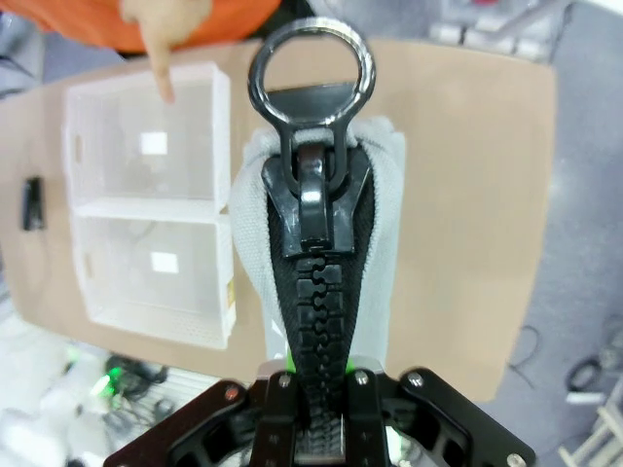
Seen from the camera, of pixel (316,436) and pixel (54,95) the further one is pixel (54,95).
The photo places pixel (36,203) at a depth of 22.8 inches.
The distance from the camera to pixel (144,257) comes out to 23.2 inches.
